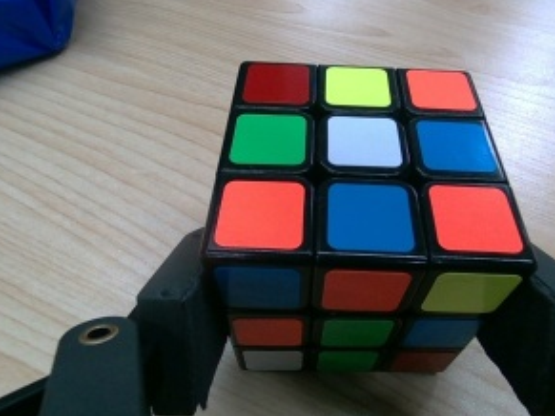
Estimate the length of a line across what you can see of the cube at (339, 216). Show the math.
True span ≈ 5.2 cm
Edges: (209, 215), (519, 219)
Span in the image = √((519 − 209)² + (219 − 215)²) = 310 px
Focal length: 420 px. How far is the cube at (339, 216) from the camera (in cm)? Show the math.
Depth = focal length × true span ÷ span in the image = 420 × 5.2 ÷ 310 = 7.0 cm
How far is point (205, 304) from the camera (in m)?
0.070
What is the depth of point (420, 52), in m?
0.212
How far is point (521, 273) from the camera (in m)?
0.066
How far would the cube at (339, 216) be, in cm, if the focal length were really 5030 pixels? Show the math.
Depth = focal length × true span ÷ span in the image = 5030 × 5.2 ÷ 310 = 84.4 cm
